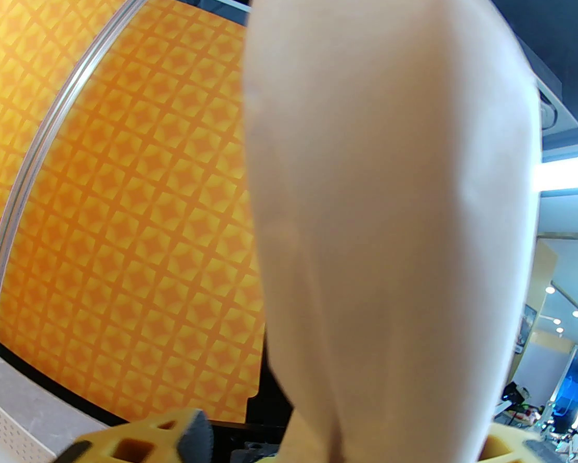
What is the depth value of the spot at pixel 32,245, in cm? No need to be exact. 60 centimetres
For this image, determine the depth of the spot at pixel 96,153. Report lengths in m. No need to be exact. 0.63 metres
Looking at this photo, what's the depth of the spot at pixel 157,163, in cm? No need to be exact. 66 centimetres
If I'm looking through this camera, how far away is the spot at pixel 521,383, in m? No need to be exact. 2.53 metres
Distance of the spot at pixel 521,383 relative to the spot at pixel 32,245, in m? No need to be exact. 3.69 metres
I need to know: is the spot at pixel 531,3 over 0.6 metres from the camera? yep
